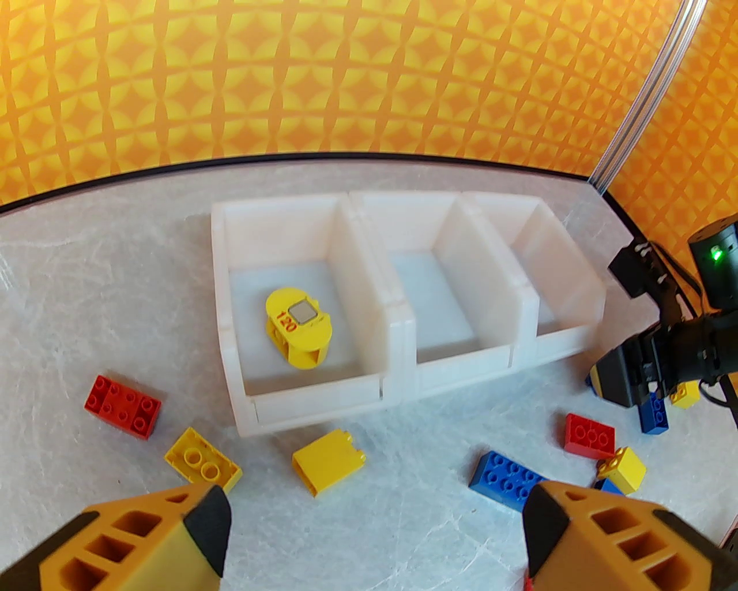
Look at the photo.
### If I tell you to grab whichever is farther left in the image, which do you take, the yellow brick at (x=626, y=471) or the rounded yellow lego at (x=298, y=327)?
the rounded yellow lego

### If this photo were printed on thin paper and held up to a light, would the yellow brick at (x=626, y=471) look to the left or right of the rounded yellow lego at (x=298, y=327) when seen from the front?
right

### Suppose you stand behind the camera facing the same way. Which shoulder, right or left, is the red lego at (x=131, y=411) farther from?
right

